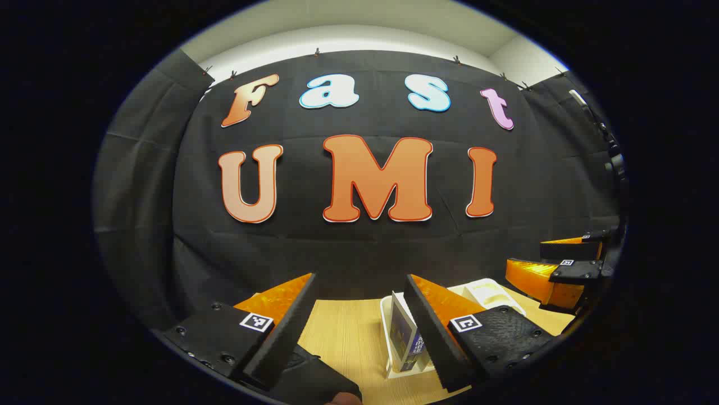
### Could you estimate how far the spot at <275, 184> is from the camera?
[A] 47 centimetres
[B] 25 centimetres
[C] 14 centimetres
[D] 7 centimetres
[A] 47 centimetres

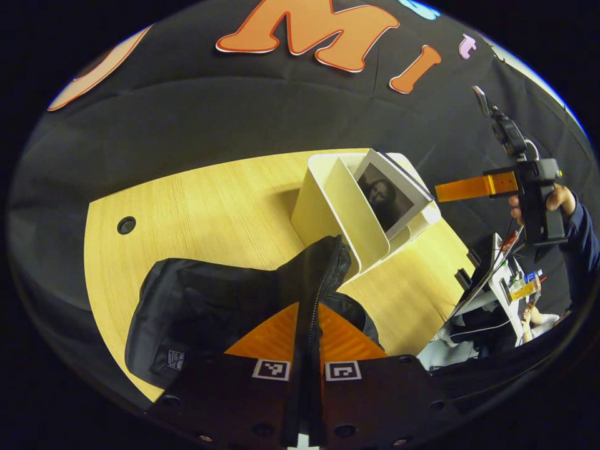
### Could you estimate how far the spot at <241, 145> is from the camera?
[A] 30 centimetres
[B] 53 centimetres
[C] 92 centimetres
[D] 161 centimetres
[B] 53 centimetres

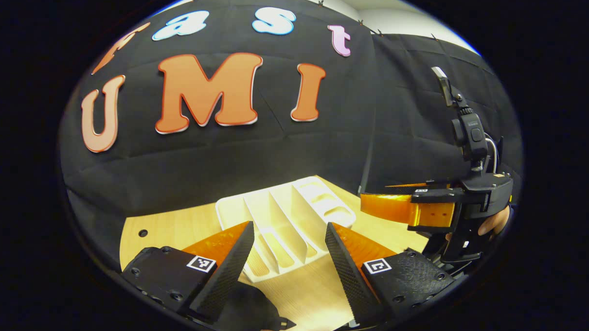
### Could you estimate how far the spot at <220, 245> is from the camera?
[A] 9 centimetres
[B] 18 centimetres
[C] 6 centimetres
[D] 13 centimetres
[A] 9 centimetres

